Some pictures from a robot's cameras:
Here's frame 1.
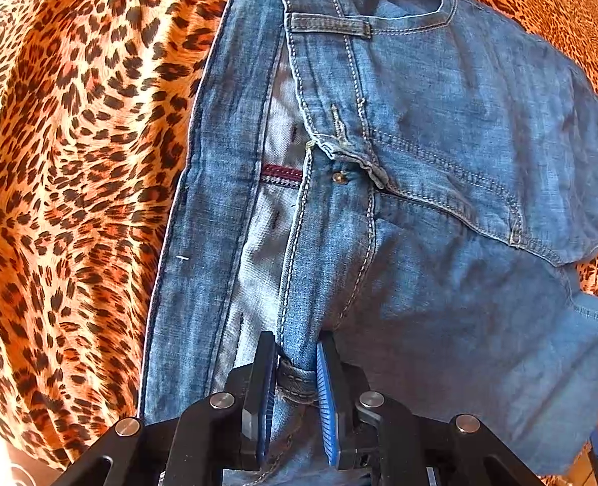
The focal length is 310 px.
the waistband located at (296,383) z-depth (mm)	119
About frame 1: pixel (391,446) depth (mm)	60
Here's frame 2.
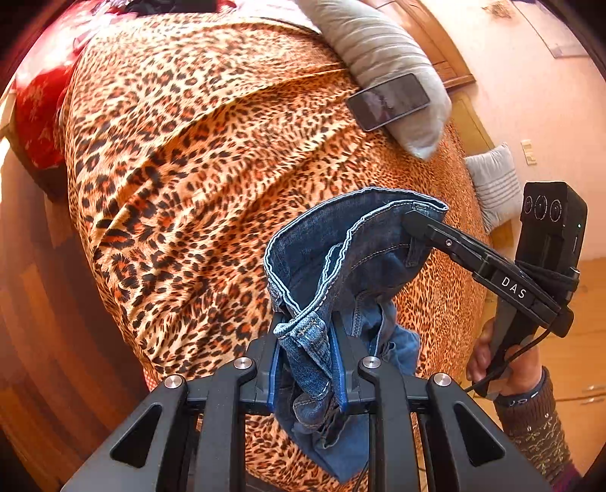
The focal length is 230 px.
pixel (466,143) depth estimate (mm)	1205
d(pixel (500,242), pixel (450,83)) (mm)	1226
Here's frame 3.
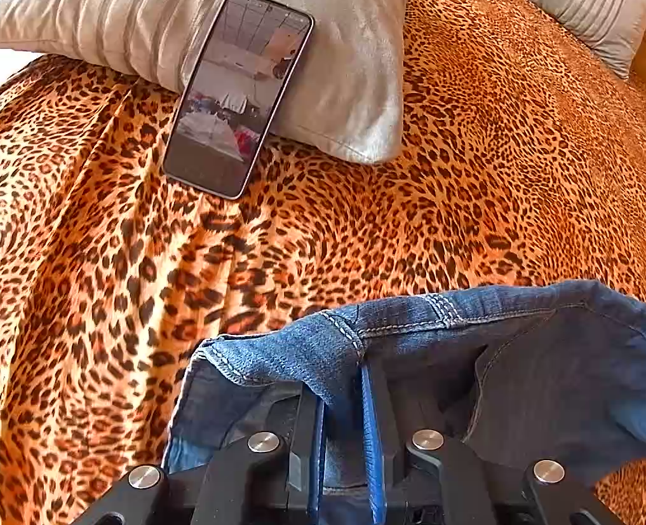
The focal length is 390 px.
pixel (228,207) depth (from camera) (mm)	362
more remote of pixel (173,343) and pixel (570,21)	pixel (570,21)
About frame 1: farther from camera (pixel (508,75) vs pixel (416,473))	pixel (508,75)
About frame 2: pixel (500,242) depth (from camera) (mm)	1346
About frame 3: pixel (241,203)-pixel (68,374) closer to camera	pixel (68,374)
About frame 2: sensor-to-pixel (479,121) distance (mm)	1066
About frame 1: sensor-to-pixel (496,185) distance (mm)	151
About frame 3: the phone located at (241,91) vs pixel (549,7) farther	pixel (549,7)
